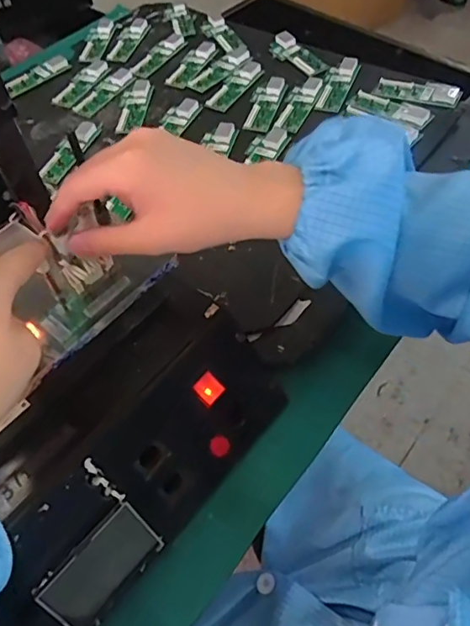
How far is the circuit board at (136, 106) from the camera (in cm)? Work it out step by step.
Endpoints: (140, 79), (126, 134)
True size ≈ 7.2 cm
Size in the image = √((140 - 126)² + (134 - 79)²) = 57 px
Focal length ≈ 520 px
Depth = focal length × true size / size in the image = 520 × 7.2 / 57 = 65.7 cm
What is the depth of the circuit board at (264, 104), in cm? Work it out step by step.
Endpoints: (276, 76), (253, 132)
True size ≈ 7.4 cm
Size in the image = √((276 - 253)² + (132 - 76)²) = 61 px
Depth = focal length × true size / size in the image = 520 × 7.4 / 61 = 63.1 cm
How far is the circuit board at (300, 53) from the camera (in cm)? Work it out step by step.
Endpoints: (276, 34), (322, 73)
True size ≈ 8.1 cm
Size in the image = √((322 - 276)² + (73 - 34)²) = 60 px
Depth = focal length × true size / size in the image = 520 × 8.1 / 60 = 70.2 cm
